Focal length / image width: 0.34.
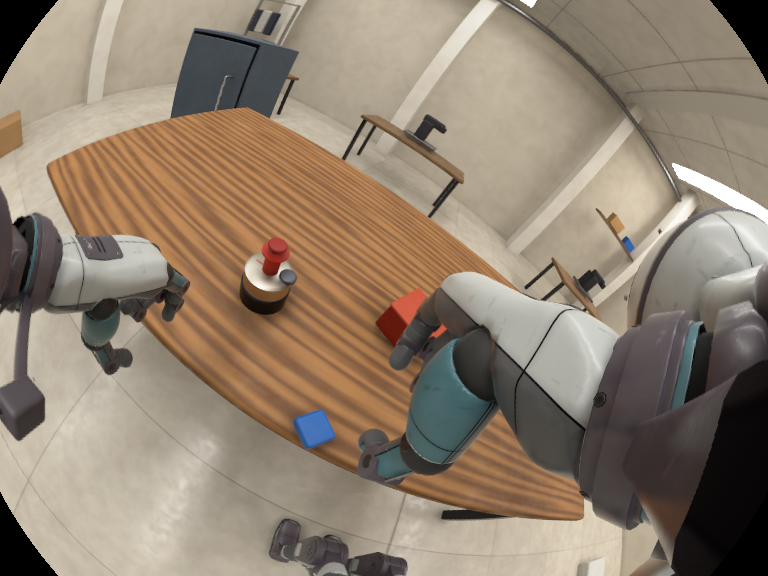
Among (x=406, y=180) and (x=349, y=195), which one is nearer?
(x=349, y=195)

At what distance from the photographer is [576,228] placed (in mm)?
4479

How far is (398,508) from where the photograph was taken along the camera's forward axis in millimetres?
1012

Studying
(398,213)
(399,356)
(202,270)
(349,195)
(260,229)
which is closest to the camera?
(399,356)

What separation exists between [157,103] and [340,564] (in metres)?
4.80

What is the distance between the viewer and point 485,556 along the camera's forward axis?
928 millimetres

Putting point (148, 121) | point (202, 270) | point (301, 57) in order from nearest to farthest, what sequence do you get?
1. point (202, 270)
2. point (148, 121)
3. point (301, 57)

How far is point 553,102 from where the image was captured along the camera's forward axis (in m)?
3.27

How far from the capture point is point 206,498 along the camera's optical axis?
2.104 ft

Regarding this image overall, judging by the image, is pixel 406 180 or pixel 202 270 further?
pixel 406 180

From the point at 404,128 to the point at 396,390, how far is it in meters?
4.65

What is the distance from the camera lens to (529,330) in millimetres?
76

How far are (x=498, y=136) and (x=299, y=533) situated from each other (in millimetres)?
5701

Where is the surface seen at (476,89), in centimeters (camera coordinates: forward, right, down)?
(363.8, 169.9, -364.5)

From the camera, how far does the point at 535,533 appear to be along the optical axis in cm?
114.3

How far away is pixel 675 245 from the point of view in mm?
74

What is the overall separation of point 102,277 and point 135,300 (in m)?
0.10

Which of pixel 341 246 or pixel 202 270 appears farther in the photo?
pixel 341 246

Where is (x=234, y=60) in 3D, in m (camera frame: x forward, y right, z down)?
(1.280, -1.194, -1.817)

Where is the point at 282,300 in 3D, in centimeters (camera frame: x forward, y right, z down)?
(51.1, -20.8, 2.6)

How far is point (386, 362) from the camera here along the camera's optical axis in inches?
23.70

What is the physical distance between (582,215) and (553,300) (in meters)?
1.95

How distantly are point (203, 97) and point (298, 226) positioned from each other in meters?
2.19
